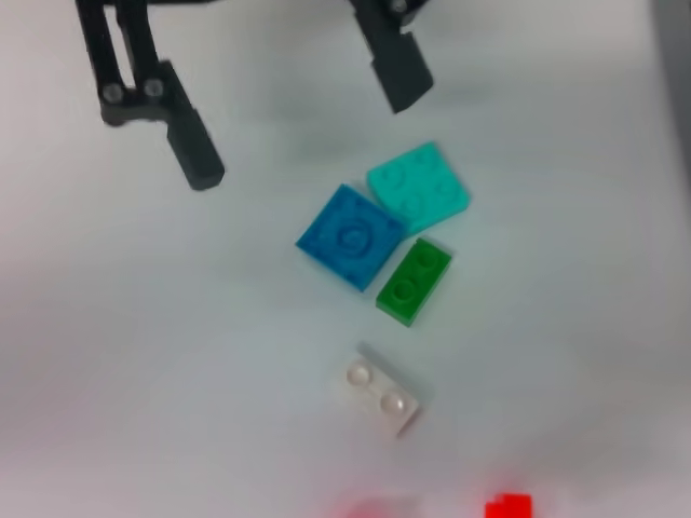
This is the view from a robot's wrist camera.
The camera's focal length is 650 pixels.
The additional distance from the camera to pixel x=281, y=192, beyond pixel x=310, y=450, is 1.5 inches.
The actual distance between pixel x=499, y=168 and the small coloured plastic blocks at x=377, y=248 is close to 2.6 inches.
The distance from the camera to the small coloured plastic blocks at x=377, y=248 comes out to 9.9 inches.
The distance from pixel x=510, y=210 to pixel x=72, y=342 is 7.1 inches.
